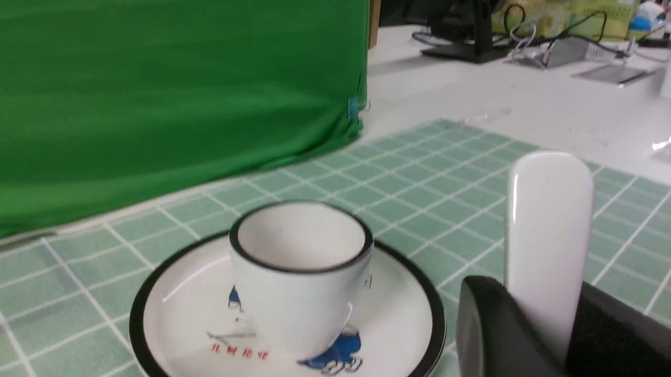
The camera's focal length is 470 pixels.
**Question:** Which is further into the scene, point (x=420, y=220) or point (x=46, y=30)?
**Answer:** point (x=420, y=220)

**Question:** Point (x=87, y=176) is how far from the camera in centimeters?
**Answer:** ~40.5 centimetres

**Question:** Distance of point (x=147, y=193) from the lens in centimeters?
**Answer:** ~44.5 centimetres

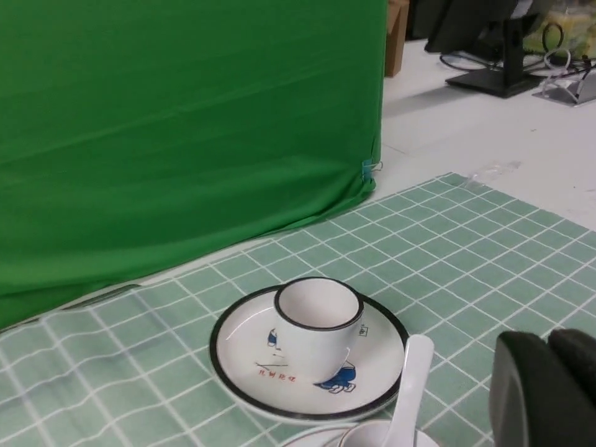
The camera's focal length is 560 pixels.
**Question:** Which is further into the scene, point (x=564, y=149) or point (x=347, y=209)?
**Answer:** point (x=564, y=149)

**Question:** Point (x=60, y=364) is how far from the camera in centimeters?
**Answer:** ~52.3 centimetres

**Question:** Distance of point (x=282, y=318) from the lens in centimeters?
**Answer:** ~46.5 centimetres

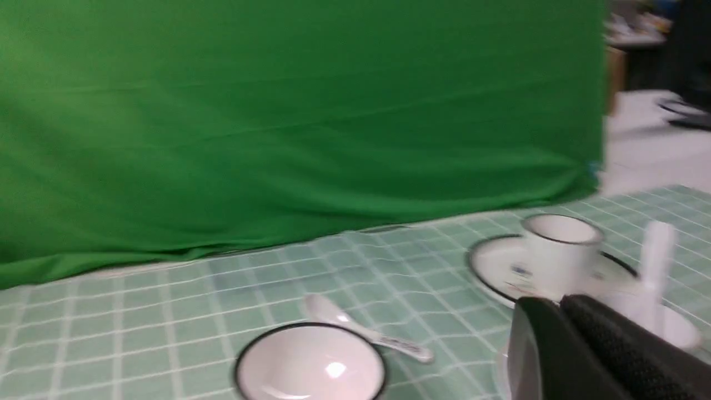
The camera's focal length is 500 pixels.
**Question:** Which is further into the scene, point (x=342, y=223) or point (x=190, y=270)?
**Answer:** point (x=342, y=223)

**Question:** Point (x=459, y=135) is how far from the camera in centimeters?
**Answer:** ~75.2 centimetres

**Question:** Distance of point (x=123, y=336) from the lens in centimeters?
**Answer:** ~49.7 centimetres

